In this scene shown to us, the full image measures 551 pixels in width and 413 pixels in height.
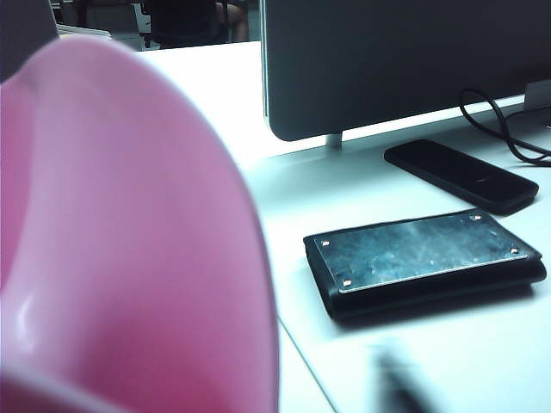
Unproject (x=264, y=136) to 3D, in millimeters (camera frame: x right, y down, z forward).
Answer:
(-23, -101, 575)

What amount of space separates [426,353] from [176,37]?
306.3 centimetres

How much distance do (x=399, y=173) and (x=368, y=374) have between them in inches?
11.17

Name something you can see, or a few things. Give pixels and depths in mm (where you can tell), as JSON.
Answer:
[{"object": "large pink plastic watering can", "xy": [130, 249]}, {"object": "pale table", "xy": [448, 353], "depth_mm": 261}]

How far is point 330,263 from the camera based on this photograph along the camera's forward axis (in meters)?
0.30

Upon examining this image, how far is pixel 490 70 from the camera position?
1.946ft

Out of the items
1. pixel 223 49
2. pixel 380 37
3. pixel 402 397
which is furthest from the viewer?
pixel 223 49

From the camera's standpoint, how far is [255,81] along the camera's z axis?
2.668ft

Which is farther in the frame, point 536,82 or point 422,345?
point 536,82

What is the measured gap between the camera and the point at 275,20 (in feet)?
1.38

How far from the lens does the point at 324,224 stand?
0.39 m

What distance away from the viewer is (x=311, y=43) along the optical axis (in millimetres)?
450

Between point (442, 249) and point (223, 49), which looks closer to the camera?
point (442, 249)

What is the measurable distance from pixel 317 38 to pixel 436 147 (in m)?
0.21

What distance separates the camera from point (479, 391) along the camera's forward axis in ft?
0.78

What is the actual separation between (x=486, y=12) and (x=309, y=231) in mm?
415

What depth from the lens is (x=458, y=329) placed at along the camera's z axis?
0.28 meters

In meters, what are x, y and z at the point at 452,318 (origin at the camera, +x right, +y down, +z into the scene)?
(0.125, 0.082, 0.285)
